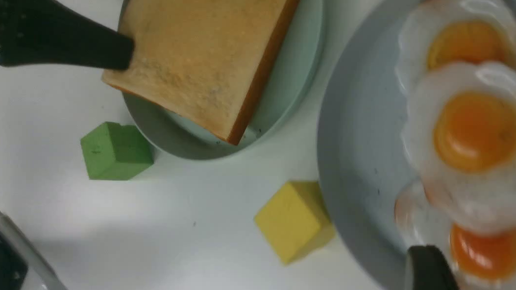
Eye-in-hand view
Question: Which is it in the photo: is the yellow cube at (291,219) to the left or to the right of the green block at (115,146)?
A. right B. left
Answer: A.

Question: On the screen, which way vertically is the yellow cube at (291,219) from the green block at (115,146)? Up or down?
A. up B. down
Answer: B.

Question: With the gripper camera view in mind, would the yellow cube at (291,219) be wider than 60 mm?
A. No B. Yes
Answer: A.

